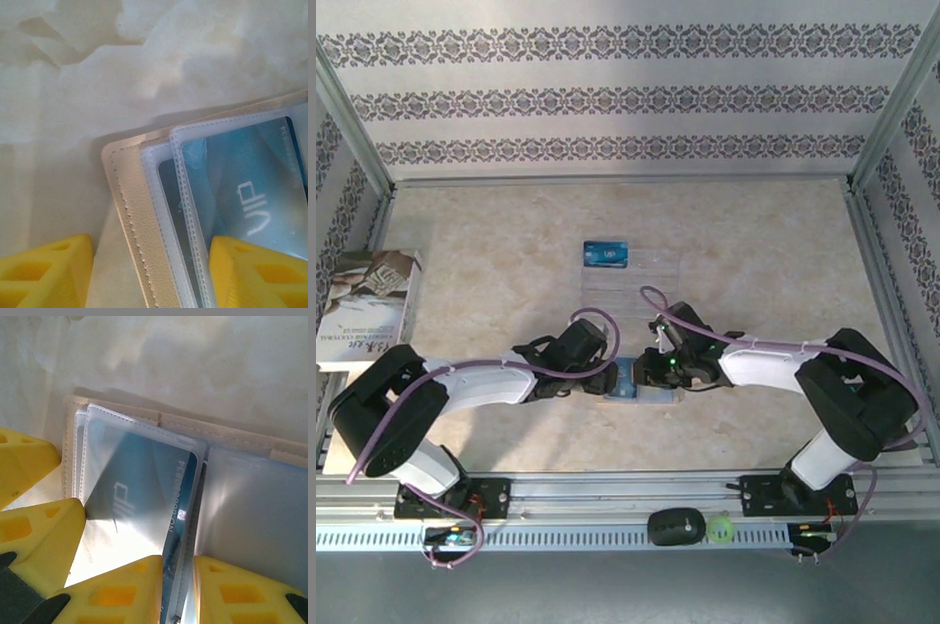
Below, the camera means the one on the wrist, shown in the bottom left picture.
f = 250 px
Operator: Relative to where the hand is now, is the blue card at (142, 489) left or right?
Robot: left
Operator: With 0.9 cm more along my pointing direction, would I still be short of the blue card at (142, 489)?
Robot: yes
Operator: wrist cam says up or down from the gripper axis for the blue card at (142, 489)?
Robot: up
